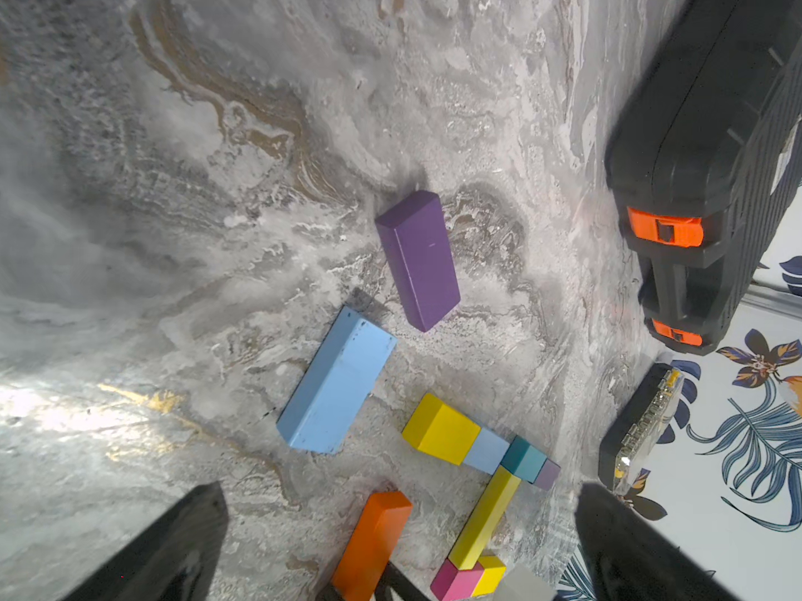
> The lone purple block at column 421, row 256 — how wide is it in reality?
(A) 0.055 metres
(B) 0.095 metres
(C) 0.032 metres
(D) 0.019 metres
C
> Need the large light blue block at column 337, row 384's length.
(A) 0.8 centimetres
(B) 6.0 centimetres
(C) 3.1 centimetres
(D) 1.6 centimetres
B
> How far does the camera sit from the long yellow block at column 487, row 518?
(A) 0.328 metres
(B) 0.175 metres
A
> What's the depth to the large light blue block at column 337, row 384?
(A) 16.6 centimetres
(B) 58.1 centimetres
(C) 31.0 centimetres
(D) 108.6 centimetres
A
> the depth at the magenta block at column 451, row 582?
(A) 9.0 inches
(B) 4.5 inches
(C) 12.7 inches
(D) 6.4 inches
C
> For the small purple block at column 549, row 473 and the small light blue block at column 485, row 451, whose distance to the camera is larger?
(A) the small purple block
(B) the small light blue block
A
